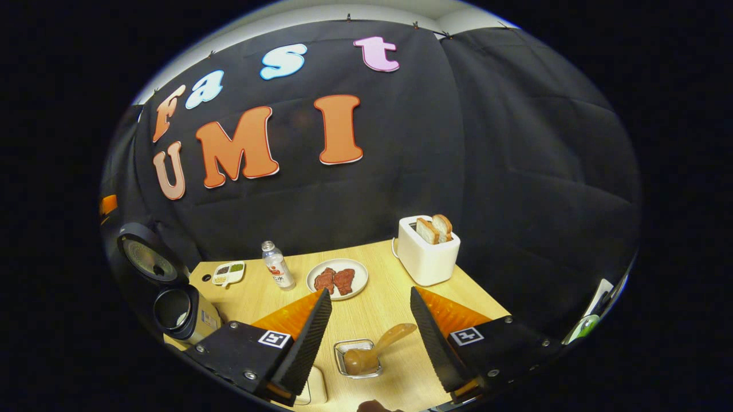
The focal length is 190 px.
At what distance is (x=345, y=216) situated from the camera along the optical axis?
2.328 ft

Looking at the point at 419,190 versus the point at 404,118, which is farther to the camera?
the point at 419,190

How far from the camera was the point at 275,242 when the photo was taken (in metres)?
0.68

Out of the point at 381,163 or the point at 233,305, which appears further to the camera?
the point at 381,163

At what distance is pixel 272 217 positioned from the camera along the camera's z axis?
640 mm

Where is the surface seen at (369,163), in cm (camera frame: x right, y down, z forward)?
(0.3, -19.0, 65.6)

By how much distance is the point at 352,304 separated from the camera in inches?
17.23

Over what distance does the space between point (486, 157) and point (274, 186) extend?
0.85 meters

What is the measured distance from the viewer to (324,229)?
2.325 feet

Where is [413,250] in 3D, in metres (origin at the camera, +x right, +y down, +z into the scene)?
(0.124, 0.128, 0.480)

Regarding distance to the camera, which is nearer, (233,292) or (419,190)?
(233,292)

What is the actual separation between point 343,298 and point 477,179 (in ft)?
2.39

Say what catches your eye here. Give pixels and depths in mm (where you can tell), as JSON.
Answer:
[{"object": "white toaster", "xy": [427, 252], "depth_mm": 422}, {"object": "wooden table", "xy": [377, 274], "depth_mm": 552}, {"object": "chopstick holder", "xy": [361, 345], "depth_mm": 299}, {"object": "plate", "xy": [337, 278], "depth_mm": 524}, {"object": "cooker", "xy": [181, 312]}, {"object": "bottle", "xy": [277, 266], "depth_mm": 454}]

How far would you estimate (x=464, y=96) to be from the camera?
1.958 ft

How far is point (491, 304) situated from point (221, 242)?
101.5 centimetres

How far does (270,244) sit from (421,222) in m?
0.43

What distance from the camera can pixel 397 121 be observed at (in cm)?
61.8

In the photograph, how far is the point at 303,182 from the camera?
62.3cm
